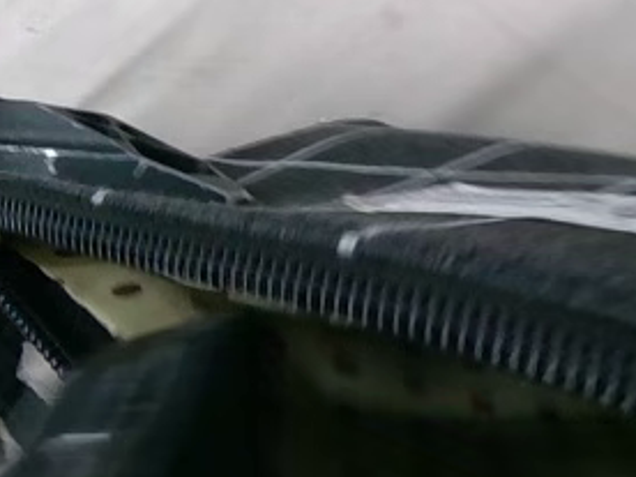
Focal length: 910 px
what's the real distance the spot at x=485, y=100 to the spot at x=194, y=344 Around 16.3 centimetres, point to point.
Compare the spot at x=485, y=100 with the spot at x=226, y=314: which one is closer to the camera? The closer one is the spot at x=226, y=314.
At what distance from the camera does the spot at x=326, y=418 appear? About 10.0 centimetres.
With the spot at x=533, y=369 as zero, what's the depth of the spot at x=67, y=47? 29.8 centimetres, approximately.
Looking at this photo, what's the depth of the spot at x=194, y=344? Roughly 9.0 centimetres.
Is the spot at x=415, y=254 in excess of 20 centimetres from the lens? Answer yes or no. No
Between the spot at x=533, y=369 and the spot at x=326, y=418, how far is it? About 3.5 centimetres.
